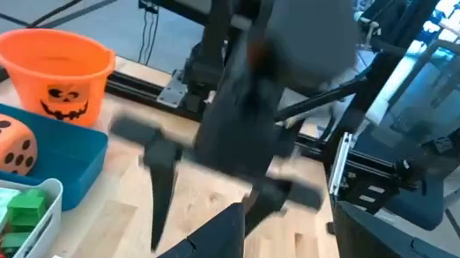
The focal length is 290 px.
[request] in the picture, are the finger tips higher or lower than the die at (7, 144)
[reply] lower
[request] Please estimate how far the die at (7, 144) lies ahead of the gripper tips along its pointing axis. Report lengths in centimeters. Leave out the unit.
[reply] 26.5
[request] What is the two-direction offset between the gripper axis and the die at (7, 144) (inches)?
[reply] 13.8 to the left, then 2.1 down
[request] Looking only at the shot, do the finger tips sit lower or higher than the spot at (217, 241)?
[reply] higher
